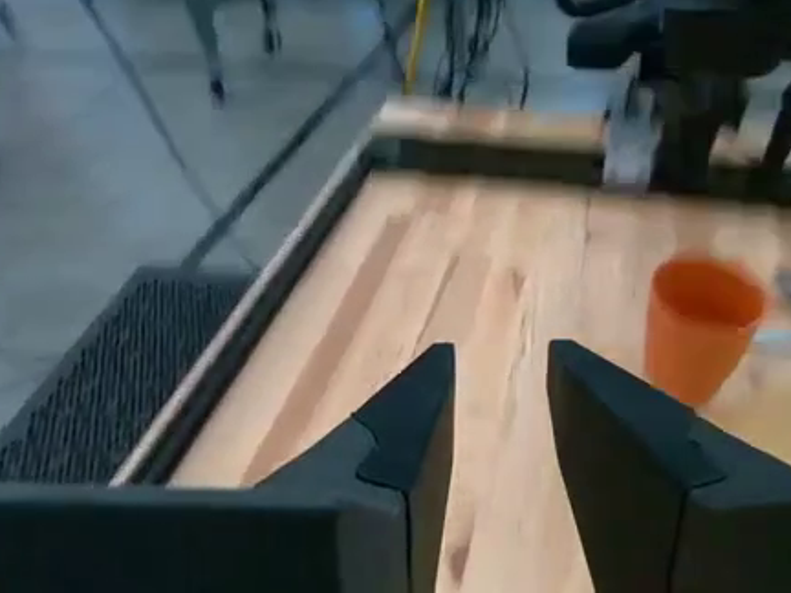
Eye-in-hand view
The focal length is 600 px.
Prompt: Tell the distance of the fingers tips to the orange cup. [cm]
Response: 37.5 centimetres

